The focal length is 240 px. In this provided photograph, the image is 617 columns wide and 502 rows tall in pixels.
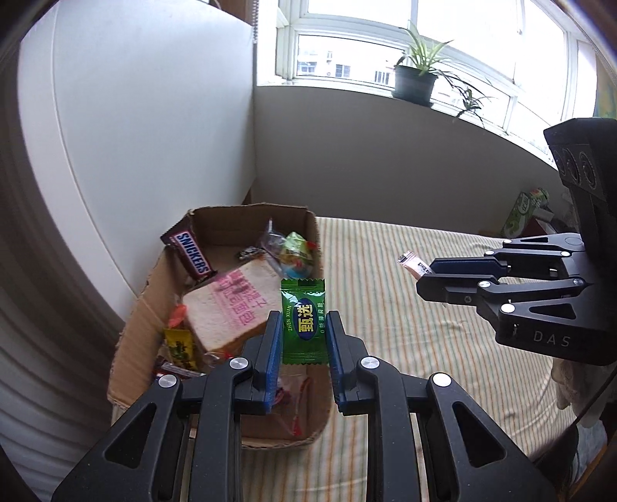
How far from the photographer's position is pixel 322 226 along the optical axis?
366mm

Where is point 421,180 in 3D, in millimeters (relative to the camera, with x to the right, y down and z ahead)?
(407, -266, 725)

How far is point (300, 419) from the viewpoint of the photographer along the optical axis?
0.168m

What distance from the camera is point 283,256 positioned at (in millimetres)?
233

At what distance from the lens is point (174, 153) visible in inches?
10.84

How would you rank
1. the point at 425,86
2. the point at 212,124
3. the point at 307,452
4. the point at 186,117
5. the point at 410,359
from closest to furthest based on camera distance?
1. the point at 307,452
2. the point at 410,359
3. the point at 186,117
4. the point at 212,124
5. the point at 425,86

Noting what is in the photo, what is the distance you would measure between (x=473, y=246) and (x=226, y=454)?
0.464 metres

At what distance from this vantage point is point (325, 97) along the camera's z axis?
1.888ft

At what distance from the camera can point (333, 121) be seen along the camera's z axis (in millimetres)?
625

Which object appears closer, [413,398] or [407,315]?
[413,398]

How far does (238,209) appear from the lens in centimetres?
29.1

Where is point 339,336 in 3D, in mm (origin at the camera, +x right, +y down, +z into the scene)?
(15, 33, 96)

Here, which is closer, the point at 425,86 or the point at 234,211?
the point at 234,211

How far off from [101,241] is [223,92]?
39.4 centimetres

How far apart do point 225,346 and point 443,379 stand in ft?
0.554

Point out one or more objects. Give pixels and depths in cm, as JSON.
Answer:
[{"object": "box", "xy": [127, 340], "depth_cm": 15.2}, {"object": "green sachet", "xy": [303, 322], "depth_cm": 11.3}]

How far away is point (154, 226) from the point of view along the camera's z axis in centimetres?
25.6

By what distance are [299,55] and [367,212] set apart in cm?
103.8
